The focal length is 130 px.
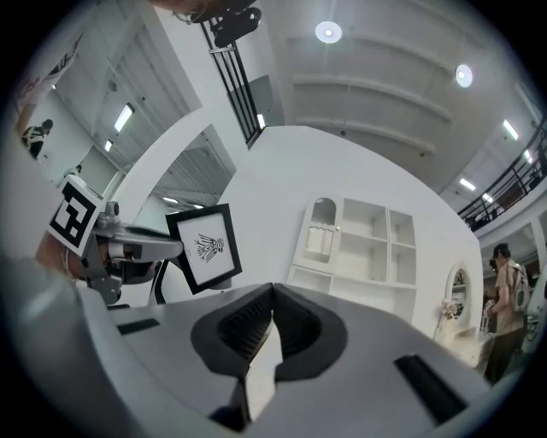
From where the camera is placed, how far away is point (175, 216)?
175 mm

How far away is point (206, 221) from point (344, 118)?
499.3cm

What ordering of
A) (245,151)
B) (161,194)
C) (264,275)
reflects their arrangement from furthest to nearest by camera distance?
(161,194) → (245,151) → (264,275)

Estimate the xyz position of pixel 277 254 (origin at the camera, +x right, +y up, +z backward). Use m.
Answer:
(0.020, -0.330, -1.147)

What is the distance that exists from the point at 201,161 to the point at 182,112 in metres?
1.336

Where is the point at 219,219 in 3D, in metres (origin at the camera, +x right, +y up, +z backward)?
(-0.104, -0.002, -0.229)

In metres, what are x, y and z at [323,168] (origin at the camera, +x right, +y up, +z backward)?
(0.622, 0.645, -1.541)

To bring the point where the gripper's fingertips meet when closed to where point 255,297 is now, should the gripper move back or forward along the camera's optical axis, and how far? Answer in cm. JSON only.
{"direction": "back", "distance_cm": 2.5}

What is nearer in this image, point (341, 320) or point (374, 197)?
point (341, 320)

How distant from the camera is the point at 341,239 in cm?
99.0

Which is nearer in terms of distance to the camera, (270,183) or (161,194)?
(270,183)

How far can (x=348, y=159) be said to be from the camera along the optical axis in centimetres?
155.5

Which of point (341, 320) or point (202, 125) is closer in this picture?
point (341, 320)

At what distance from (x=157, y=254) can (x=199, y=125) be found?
153.6 centimetres

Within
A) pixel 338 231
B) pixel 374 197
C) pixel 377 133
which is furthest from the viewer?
pixel 377 133

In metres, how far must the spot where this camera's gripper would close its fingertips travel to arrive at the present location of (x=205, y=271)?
0.169

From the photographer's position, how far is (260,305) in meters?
0.087

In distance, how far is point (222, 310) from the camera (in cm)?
6.0

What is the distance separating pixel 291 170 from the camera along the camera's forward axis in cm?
161.0

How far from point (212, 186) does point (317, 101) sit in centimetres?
400.2

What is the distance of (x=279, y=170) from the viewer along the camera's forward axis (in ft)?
5.403

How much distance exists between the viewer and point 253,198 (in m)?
1.514

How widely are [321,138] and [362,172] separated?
94.6cm

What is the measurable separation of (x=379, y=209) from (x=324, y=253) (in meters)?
0.669

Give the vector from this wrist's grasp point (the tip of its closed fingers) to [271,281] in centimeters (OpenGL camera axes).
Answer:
(-2.5, -48.9, -94.1)

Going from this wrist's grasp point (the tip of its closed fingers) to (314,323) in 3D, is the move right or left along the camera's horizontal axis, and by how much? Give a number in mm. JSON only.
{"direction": "right", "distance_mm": 28}

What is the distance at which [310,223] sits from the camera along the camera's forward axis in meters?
0.951
